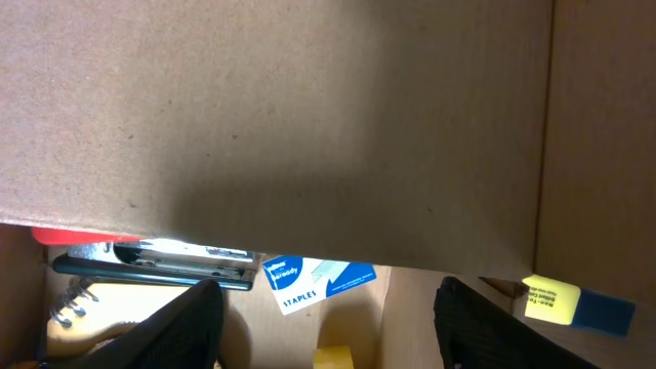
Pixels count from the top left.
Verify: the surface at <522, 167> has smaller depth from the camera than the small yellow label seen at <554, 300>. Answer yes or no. Yes.
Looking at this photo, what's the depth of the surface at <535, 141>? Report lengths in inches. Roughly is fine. 4 in.
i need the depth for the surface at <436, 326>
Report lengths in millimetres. 96 mm.
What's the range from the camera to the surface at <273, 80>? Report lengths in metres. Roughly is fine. 0.08 m.
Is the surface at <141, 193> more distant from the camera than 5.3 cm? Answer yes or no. Yes.
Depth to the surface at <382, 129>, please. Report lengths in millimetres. 85 mm.
